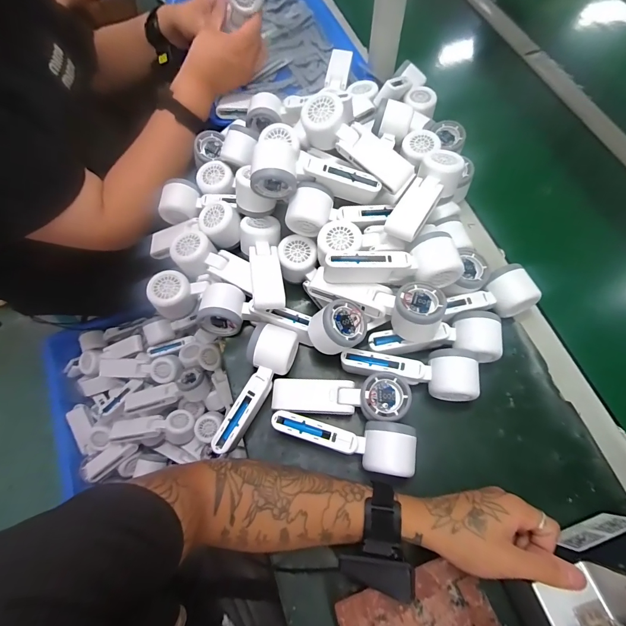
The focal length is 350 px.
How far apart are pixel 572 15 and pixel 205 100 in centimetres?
124.0

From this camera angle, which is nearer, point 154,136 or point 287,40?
point 154,136

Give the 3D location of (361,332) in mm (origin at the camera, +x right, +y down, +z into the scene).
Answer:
(59, 23, 428)

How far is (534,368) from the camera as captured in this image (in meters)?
0.454

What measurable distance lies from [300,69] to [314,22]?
148mm

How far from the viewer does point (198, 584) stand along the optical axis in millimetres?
460

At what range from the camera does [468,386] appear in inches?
16.73

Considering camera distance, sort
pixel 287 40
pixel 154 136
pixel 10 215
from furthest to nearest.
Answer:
pixel 287 40 > pixel 10 215 > pixel 154 136

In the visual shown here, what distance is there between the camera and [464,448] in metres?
0.438

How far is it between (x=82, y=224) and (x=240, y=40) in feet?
1.221

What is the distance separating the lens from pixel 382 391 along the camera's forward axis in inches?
16.46

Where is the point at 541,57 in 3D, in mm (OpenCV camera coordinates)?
(472, -528, 730)

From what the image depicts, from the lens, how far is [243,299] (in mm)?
483

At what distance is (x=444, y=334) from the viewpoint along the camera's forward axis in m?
0.447

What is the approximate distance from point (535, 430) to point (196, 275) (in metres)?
0.490

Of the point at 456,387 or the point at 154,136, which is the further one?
the point at 154,136

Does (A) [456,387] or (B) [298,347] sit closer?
(A) [456,387]

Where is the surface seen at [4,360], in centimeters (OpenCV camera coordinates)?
(-105.2, 16.1, 120.3)

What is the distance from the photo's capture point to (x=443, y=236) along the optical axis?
1.436 feet

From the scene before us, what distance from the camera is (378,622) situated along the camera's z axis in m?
0.337

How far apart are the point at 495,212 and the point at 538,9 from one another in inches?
32.27

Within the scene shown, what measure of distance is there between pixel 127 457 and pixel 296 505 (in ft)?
1.750

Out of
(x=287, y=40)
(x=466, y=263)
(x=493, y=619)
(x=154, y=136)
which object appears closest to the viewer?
(x=493, y=619)
